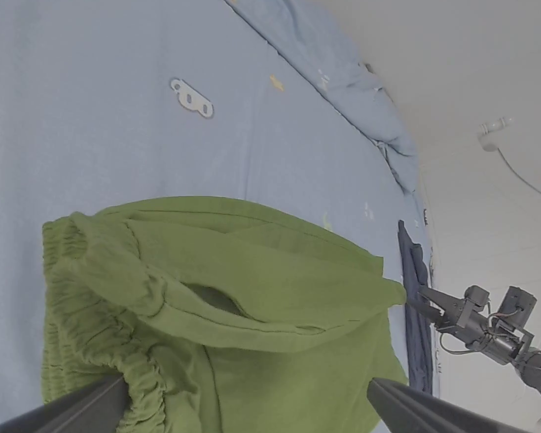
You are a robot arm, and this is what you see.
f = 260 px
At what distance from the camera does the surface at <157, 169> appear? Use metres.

about 0.184 m

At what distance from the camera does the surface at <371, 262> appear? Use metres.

about 0.428 m

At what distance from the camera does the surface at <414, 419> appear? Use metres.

about 0.057 m

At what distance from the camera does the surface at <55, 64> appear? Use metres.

about 0.140 m

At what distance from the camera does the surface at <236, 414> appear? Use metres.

about 0.113 m

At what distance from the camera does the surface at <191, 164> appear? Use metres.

about 0.211 m

